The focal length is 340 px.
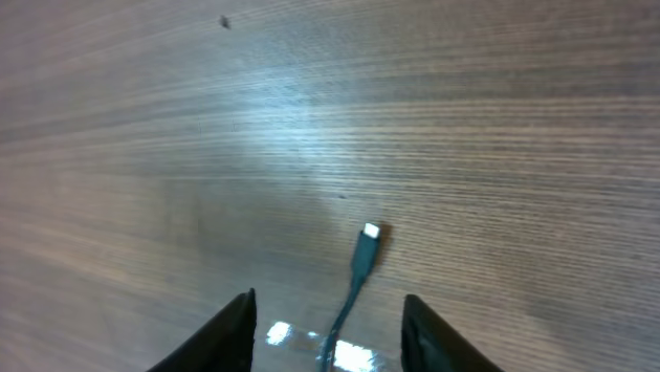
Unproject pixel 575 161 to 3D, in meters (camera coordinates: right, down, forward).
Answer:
(0.107, -0.010, 0.147)

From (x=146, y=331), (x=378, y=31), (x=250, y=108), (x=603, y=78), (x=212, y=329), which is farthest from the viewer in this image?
(x=146, y=331)

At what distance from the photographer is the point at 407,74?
0.576 feet

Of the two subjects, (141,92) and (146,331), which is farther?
(146,331)

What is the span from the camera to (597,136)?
143mm

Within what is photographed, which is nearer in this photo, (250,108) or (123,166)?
(250,108)

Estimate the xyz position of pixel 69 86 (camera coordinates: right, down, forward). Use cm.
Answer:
(-24.0, -9.2, 30.9)

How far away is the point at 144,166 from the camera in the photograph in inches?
10.67

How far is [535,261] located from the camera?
0.157m

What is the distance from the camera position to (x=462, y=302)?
0.565 ft

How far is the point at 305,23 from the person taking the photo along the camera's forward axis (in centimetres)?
19.9

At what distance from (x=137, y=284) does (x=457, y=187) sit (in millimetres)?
269

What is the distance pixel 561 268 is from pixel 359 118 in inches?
4.76

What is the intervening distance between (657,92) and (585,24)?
0.039 metres

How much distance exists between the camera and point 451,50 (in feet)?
0.543

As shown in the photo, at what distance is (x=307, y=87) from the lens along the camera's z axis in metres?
0.201

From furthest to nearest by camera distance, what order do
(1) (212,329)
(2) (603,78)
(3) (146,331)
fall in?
(3) (146,331) > (2) (603,78) > (1) (212,329)

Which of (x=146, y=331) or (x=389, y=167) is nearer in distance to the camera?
(x=389, y=167)

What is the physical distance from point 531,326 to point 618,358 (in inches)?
1.31

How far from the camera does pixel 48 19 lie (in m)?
0.315

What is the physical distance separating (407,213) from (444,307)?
0.052 metres

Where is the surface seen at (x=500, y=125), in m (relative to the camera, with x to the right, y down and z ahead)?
(0.080, -0.029, 0.159)
